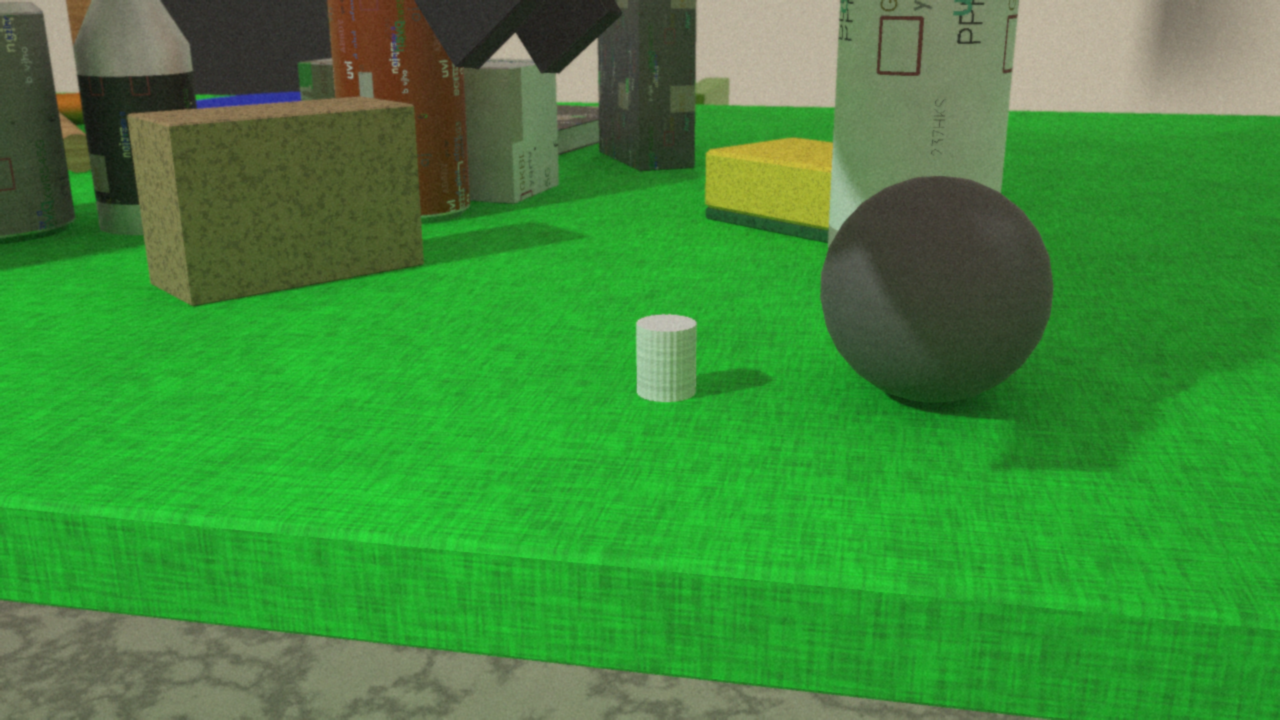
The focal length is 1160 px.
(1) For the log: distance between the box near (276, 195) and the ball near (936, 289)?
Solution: 274 millimeters
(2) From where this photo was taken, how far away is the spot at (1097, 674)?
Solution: 243 millimeters
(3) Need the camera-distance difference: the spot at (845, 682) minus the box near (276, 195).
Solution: -208 millimeters
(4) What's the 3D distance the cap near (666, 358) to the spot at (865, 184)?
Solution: 135 millimeters
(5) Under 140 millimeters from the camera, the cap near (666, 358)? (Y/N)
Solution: N
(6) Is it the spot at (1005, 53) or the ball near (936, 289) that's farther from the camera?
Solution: the spot at (1005, 53)
